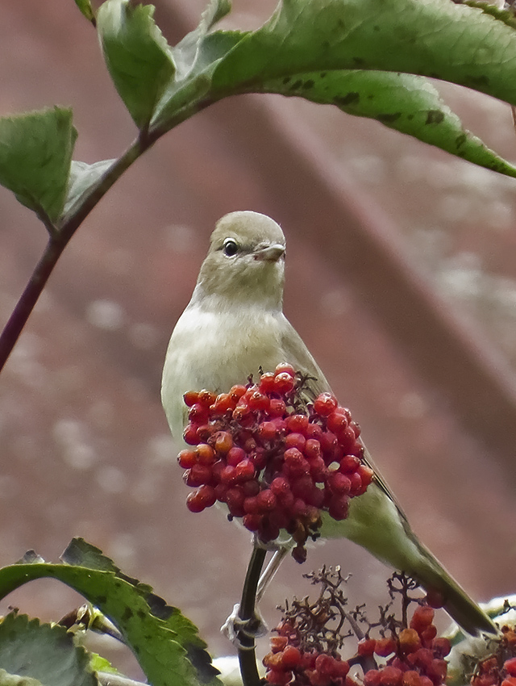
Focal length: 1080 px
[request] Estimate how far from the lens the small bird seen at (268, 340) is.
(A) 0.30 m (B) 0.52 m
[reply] A
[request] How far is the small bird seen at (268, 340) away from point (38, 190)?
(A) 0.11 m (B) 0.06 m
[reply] A
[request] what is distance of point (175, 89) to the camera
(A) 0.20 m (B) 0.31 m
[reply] A
